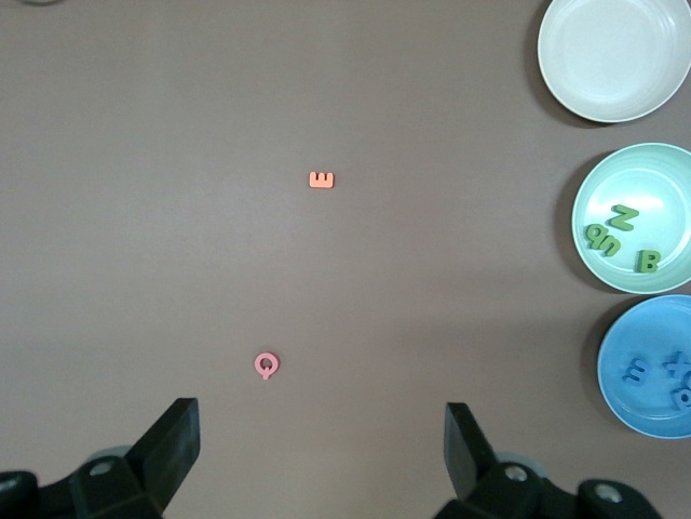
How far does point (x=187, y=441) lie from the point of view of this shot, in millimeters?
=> 142
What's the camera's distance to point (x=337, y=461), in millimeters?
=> 604
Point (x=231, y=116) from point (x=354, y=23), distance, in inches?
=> 8.3
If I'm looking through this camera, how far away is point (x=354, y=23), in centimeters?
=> 56.6
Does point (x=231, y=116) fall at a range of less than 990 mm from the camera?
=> yes
